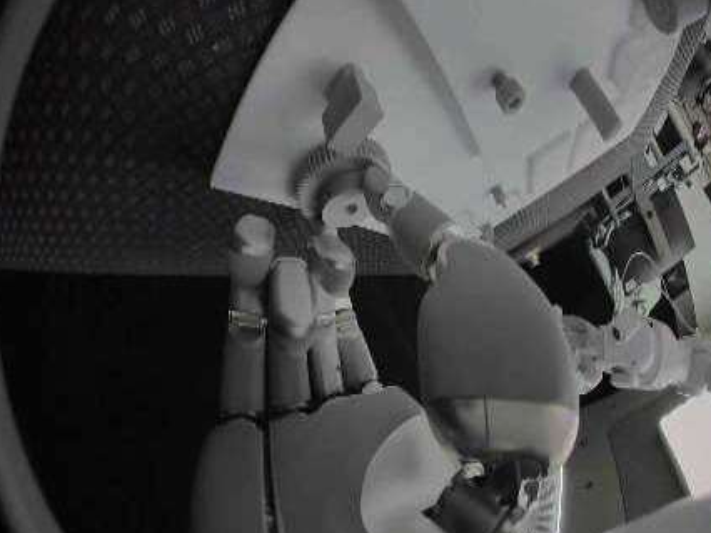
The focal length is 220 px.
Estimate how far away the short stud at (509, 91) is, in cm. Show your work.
Real size ≈ 1.5 cm
Edges: (506, 74), (513, 112)
Size in pixels = √((513 - 506)² + (112 - 74)²) = 39 px
Distance = focal length × real size / size in pixels = 220 × 1.5 / 39 = 8.5 cm
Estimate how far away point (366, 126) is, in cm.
7.7
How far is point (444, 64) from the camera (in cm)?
7.7
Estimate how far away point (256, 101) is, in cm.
7.6
